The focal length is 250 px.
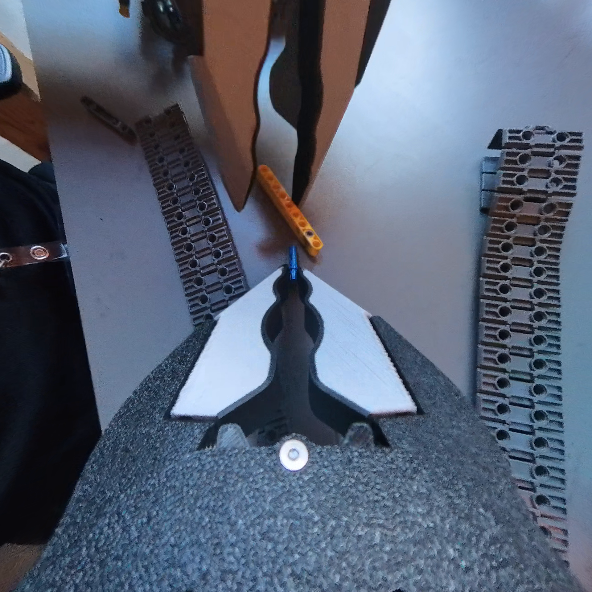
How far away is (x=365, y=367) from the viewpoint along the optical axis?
0.076 m

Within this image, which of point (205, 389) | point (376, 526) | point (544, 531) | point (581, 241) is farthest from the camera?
point (581, 241)

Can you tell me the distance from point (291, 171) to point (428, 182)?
3.50 inches

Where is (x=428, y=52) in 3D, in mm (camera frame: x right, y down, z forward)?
(94, -173, 177)

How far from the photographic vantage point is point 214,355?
0.080 meters

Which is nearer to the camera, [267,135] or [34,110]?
[267,135]

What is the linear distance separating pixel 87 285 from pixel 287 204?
0.147 meters

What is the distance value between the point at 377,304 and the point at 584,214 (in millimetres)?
129

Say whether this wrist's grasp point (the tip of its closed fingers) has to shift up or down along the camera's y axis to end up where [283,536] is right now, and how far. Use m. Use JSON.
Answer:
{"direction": "down", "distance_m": 0.054}

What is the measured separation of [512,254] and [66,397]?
305 mm

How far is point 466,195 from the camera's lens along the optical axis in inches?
6.02

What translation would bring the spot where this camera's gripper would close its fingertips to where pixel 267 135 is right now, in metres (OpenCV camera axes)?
(-0.020, -0.101, 0.026)

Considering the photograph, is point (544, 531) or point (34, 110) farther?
point (34, 110)

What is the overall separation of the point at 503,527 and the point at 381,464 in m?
0.022

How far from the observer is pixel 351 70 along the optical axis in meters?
0.118

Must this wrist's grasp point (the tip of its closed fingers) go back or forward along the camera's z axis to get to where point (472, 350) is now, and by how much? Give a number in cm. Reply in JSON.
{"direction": "back", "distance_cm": 1.8}

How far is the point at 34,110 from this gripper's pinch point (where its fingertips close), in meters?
1.131

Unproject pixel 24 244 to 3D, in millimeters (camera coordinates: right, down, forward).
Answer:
(-193, -37, 177)

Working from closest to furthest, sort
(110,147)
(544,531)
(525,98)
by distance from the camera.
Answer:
1. (544,531)
2. (525,98)
3. (110,147)

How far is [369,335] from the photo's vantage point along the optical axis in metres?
0.088

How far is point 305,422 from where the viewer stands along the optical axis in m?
0.137

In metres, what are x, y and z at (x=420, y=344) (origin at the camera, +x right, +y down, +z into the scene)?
(0.069, 0.027, 0.139)

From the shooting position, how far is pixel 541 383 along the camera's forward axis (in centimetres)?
12.2

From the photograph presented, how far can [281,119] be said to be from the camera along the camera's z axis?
0.589 feet

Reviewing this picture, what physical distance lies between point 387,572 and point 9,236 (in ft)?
0.873

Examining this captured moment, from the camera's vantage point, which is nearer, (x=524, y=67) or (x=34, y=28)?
(x=524, y=67)

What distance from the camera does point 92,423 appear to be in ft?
0.663
